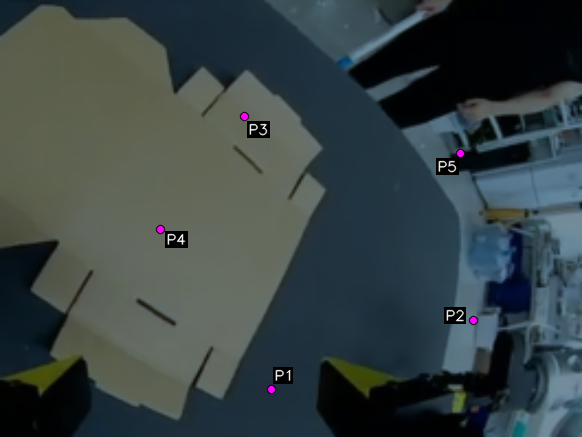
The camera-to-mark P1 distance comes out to 0.4 m.
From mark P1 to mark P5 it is 3.5 m.
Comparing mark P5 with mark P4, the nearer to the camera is mark P4.
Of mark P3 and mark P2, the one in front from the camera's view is mark P3.
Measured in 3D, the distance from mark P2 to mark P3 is 3.9 m.
